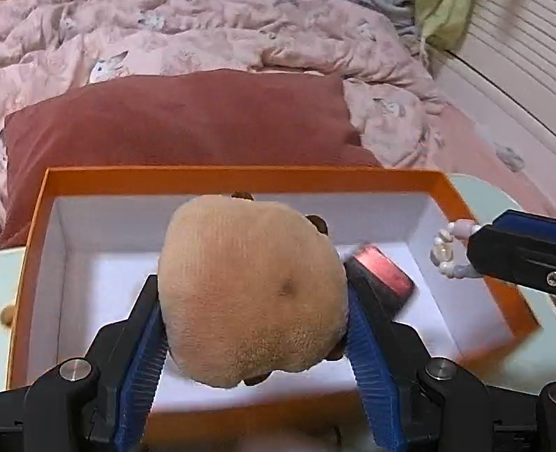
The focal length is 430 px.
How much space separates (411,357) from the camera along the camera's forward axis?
8.5 centimetres

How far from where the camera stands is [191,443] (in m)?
0.185

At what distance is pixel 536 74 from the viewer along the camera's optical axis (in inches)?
29.06

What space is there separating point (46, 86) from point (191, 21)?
451 mm

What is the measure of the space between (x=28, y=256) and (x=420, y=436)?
0.544 ft

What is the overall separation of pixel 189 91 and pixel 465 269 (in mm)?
304

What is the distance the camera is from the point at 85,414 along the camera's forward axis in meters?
0.068

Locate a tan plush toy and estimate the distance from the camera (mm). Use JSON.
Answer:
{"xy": [252, 290], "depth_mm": 100}

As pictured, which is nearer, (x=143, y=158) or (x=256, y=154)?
(x=143, y=158)

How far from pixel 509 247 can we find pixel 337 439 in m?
0.130

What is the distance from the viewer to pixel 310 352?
0.337ft

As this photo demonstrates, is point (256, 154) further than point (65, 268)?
Yes

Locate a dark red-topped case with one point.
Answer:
(378, 272)

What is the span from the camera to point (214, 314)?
0.316 feet

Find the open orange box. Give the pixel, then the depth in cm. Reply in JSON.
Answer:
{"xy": [34, 256], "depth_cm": 17.1}

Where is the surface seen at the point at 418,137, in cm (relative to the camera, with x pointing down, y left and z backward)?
(-15.7, -25.7, -74.0)

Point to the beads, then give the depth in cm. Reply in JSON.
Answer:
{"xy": [448, 248], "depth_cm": 17.7}

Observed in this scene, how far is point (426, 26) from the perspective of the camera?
2.907 ft

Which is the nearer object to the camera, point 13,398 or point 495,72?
point 13,398

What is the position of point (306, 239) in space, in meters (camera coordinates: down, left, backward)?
(0.004, -0.008, -0.116)

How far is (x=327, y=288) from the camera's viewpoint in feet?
0.358
